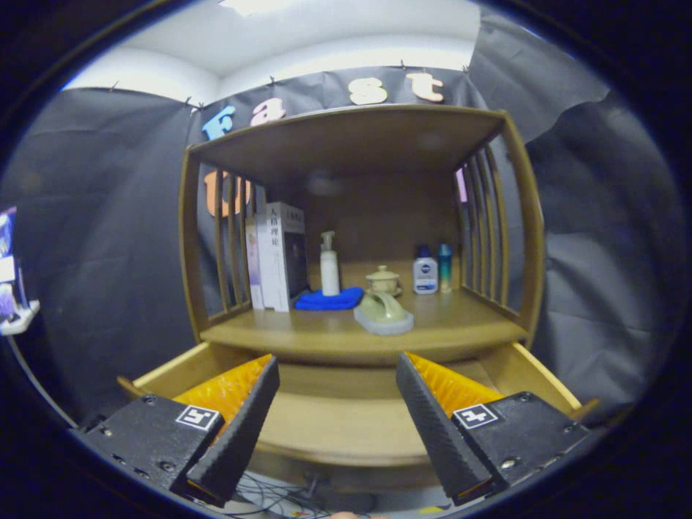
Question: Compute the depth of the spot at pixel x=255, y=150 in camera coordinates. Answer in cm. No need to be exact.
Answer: Roughly 41 cm.

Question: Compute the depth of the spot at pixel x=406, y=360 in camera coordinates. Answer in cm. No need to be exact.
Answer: Roughly 13 cm.

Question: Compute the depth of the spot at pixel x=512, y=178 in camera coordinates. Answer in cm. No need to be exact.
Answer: Roughly 77 cm.

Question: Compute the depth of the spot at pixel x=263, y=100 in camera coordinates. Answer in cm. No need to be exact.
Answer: Roughly 103 cm.

